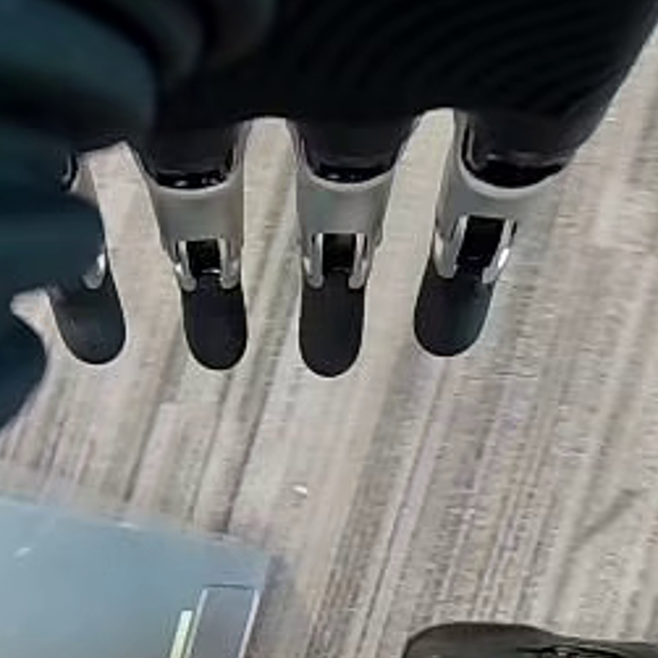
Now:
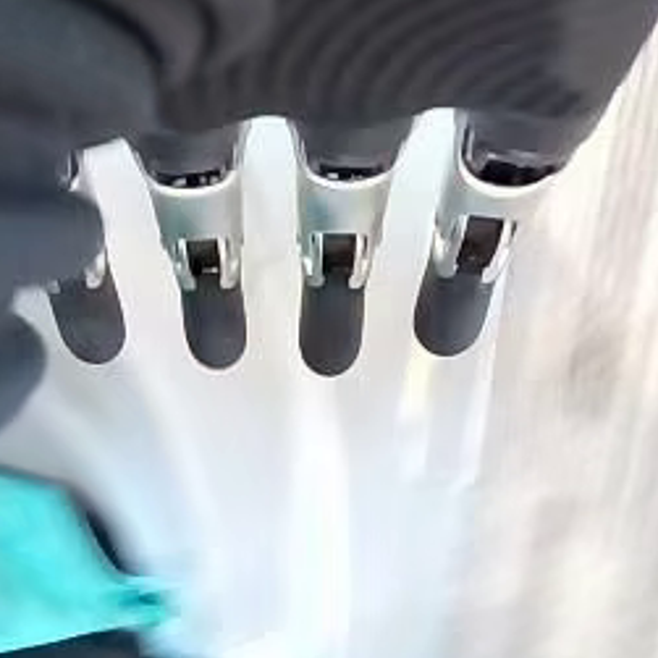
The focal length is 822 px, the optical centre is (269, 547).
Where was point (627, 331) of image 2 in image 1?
out of view
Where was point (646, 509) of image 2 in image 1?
out of view
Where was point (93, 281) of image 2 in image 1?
on the gripper
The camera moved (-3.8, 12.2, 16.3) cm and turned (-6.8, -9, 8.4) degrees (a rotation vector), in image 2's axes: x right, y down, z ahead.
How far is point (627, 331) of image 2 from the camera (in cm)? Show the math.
In image 1: out of view, so can't triangulate
Depth by eye ≈ 44.2 cm
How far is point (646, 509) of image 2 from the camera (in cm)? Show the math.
In image 1: out of view, so can't triangulate
Depth by eye ≈ 44.8 cm
